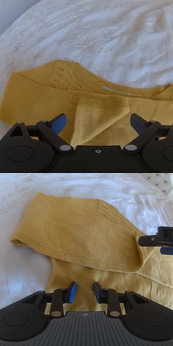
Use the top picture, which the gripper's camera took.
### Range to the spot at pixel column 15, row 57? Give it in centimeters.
32.3 cm from the camera.

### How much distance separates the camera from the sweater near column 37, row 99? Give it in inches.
Roughly 8.6 in.

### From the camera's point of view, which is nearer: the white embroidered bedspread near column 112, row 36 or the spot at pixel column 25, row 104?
The spot at pixel column 25, row 104, by the look of it.

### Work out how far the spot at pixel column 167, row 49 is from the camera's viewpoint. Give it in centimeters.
I'd estimate 20.7 cm.

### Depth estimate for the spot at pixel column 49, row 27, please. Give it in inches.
It's roughly 14.2 in from the lens.

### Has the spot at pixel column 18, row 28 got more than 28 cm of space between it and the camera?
Yes

